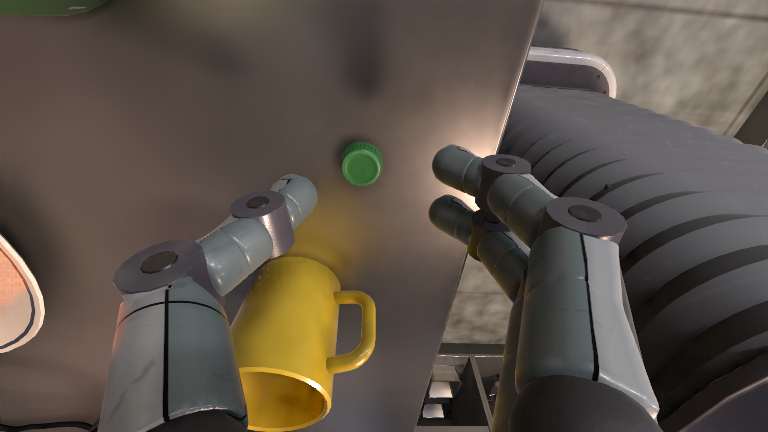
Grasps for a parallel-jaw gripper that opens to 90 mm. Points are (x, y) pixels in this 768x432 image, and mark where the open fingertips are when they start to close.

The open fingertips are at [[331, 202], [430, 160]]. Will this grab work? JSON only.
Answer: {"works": false, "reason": "slips"}

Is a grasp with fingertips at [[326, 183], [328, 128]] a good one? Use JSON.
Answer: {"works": false, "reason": "slips"}

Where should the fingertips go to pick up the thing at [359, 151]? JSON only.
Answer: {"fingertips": [[323, 157], [397, 165]]}

